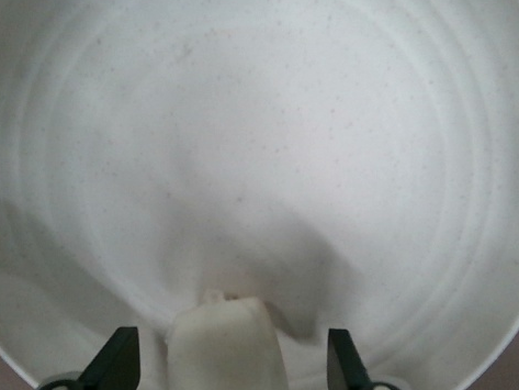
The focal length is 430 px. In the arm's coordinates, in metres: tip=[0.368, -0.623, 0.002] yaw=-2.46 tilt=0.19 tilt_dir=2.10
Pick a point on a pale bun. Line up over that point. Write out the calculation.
Pale bun: at (230, 378)
Where the gripper would land: (232, 362)
Offset right in the picture ≈ 0.002 m
Offset up in the picture ≈ 0.012 m (measured in the arm's xy plane; from this camera angle, the point appears below the landing spot)
Picture right, in the arm's axes = (cos(yaw), sin(yaw)) = (cos(-2.46), sin(-2.46)) = (-0.777, -0.630)
Picture up, in the arm's axes = (-sin(yaw), cos(yaw)) = (0.630, -0.777)
Move = offset right * picture right + offset up * picture up = 0.002 * (-0.777, -0.630) + 0.012 * (0.630, -0.777) = (0.006, -0.011) m
Target = tip + move = (0.368, -0.623) + (0.006, -0.011) = (0.374, -0.634) m
Length of the move = sqrt(0.006^2 + (-0.011)^2) = 0.013 m
Already lined up (within 0.02 m)? 0.013 < 0.02, so yes
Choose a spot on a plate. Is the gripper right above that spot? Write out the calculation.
Plate: at (246, 120)
Where the gripper would land: (232, 362)
Offset right in the picture ≈ 0.007 m
Offset up in the picture ≈ 0.091 m
Picture right, in the arm's axes = (cos(yaw), sin(yaw)) = (cos(-2.46), sin(-2.46)) = (-0.777, -0.630)
Picture up, in the arm's axes = (-sin(yaw), cos(yaw)) = (0.630, -0.777)
Move = offset right * picture right + offset up * picture up = 0.007 * (-0.777, -0.630) + 0.091 * (0.630, -0.777) = (0.052, -0.075) m
Target = tip + move = (0.368, -0.623) + (0.052, -0.075) = (0.420, -0.698) m
Length of the move = sqrt(0.052^2 + (-0.075)^2) = 0.091 m
Lined up (within 0.02 m)? 0.091 >= 0.02, so no
